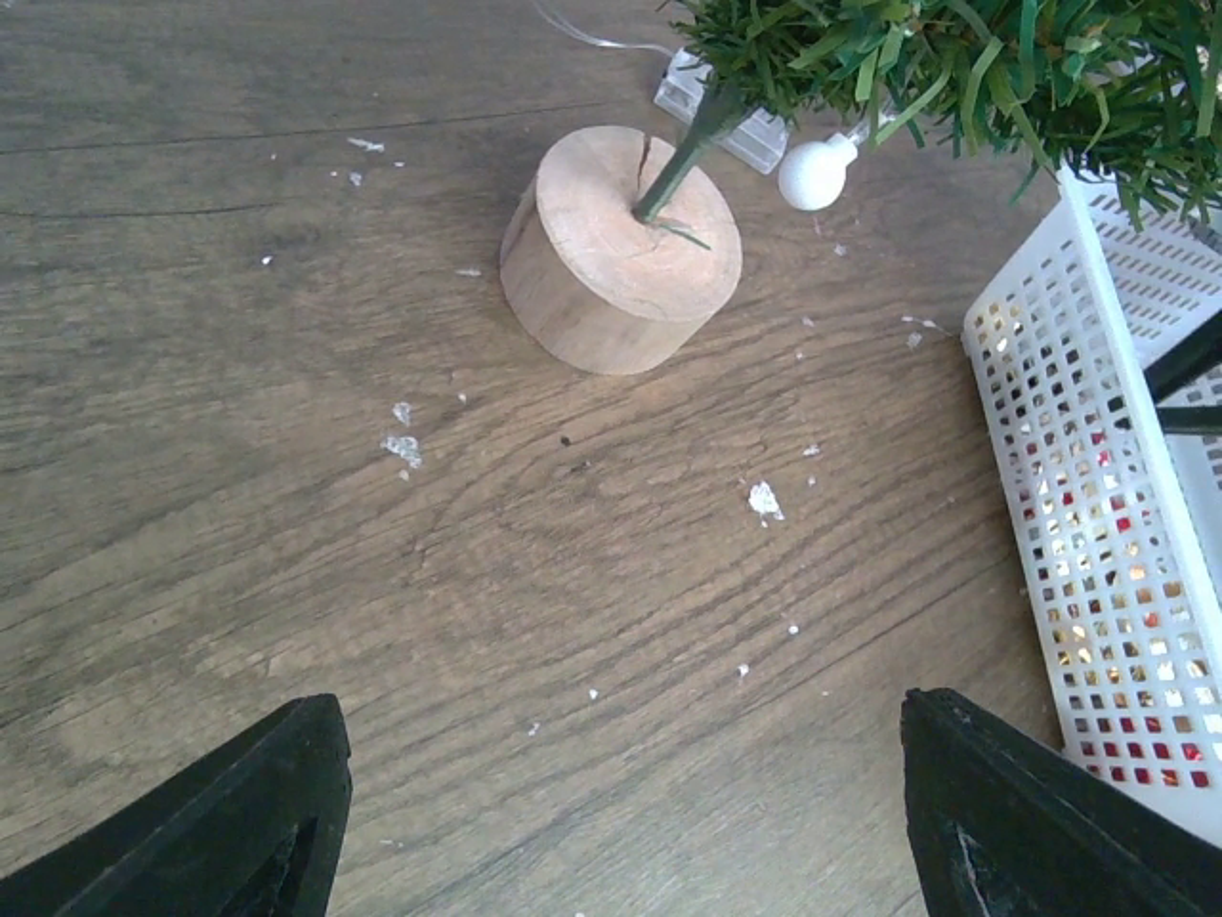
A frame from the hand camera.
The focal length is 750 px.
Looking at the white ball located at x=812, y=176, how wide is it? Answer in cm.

1.5 centimeters

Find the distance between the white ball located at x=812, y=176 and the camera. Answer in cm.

17.2 centimeters

